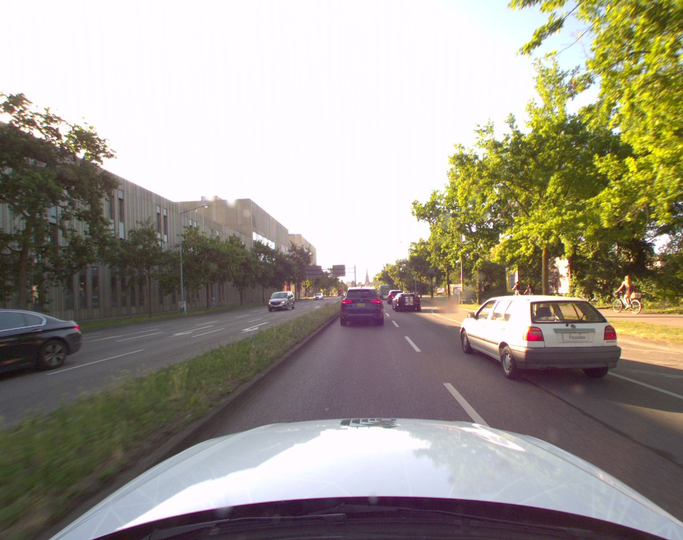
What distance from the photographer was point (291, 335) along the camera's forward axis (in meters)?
10.3

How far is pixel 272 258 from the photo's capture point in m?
58.8

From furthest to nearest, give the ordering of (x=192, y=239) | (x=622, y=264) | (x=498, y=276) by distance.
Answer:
(x=498, y=276), (x=192, y=239), (x=622, y=264)

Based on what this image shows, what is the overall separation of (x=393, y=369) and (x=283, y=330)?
522cm

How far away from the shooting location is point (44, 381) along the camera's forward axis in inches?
266

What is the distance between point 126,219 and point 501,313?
39.2 m

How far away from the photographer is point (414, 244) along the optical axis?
47.2m

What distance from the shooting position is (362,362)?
734 cm

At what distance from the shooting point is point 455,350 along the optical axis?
837 centimetres

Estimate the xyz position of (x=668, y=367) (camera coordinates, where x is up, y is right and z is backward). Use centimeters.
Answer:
(-179, 608, -590)

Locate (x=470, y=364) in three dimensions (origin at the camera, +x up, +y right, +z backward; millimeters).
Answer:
(-1908, 2638, -6751)

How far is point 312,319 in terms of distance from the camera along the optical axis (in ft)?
51.7

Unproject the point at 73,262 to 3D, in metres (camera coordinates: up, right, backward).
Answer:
(0.39, -16.24, -22.09)

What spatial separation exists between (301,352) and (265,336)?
5.28 ft

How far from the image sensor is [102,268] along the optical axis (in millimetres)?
32867

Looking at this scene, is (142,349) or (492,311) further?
(142,349)

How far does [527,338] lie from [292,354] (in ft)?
16.2

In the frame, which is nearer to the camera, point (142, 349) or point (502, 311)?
point (502, 311)

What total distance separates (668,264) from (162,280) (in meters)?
37.9

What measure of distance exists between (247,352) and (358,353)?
261cm

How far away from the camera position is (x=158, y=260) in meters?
27.6

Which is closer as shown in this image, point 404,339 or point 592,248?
point 404,339

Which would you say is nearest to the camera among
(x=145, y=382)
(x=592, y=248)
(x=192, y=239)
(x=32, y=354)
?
(x=145, y=382)
